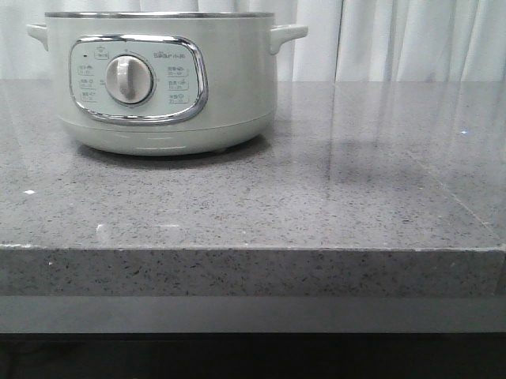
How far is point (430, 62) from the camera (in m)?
0.81
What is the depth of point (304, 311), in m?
0.29
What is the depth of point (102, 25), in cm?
32.4
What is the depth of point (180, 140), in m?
0.36
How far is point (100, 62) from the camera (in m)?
0.33
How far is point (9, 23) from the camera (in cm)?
79.1
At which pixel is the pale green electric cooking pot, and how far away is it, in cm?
(148, 84), 32.5 cm
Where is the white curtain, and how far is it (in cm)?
(343, 40), 80.2 cm
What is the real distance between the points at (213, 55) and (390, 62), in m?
0.62
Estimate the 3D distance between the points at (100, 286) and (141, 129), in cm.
14.7
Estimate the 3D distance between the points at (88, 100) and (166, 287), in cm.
18.7
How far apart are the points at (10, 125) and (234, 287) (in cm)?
85.1
